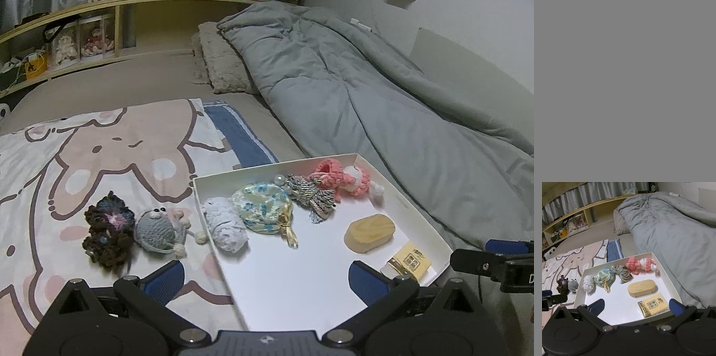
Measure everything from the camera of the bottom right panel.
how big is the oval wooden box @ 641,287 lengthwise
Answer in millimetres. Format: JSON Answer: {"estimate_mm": 91}
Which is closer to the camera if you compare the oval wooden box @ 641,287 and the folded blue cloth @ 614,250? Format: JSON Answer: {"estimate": "oval wooden box"}
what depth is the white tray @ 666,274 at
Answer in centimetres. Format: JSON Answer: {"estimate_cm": 30.6}
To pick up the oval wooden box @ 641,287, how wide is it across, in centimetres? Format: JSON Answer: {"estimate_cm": 4.8}
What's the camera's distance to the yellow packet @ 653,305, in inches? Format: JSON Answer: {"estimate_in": 10.2}
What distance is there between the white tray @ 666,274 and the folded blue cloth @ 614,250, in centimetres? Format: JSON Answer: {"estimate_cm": 37.6}
